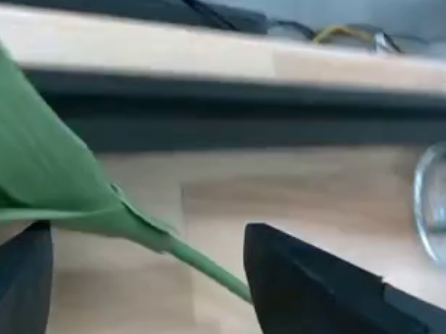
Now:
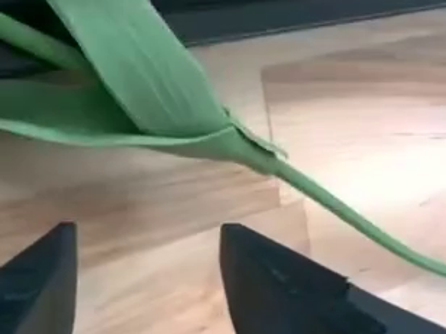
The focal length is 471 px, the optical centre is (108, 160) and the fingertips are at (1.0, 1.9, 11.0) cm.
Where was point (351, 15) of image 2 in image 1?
[259, 141]
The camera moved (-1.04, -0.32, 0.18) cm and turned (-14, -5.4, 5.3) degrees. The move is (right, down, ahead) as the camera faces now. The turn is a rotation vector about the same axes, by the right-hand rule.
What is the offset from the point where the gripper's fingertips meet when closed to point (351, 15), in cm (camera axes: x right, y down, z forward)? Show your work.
Same point in image 1: (259, 141)
Lens distortion: small
Without the rotation = (259, 141) rotated by (14, 5.4, -5.3) degrees = (310, 2)
Shift in x = 310 − 351 = -41 px
Pixels from centre = 310 − 108 = 202 px
Depth = (focal length × move right − pixels from centre × move ahead) ÷ shift = (471 × (-1.04) − 202 × 0.18) ÷ (-41) = (-489.84 − 36.36) ÷ (-41) = -526.2 ÷ (-41) = 12.8 cm
Right of the camera = (x − centre x) × depth ÷ focal length = (351 − 108) × 12.8 ÷ 471 = 6.6 cm
Down from the camera = (y − centre y) × depth ÷ focal length = (15 − 160) × 12.8 ÷ 471 = -3.9 cm
From the fingertips = (right, down, depth) − fingertips = (6.6, -3.9, 12.8) − (1.0, 1.9, 11.0) = (5.6, -5.8, 1.8) cm
Between the fingers? no
